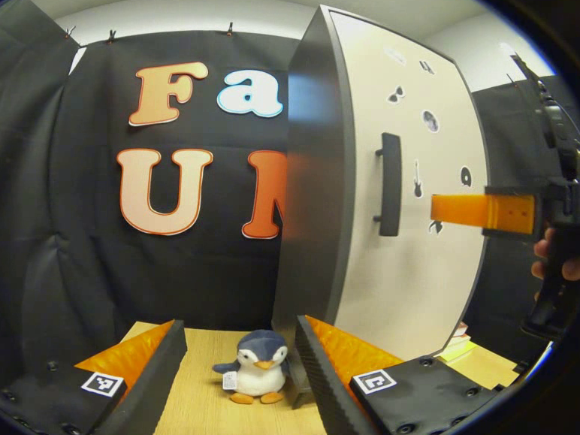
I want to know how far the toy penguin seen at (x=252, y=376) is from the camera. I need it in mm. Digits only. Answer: 394
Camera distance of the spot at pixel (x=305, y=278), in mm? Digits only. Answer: 438
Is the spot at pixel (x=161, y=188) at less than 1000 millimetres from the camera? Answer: Yes
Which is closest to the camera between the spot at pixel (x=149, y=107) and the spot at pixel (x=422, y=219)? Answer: spot at pixel (x=422, y=219)
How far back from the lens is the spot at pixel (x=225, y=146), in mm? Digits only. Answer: 731
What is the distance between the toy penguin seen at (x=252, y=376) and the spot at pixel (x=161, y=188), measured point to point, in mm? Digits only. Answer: 662
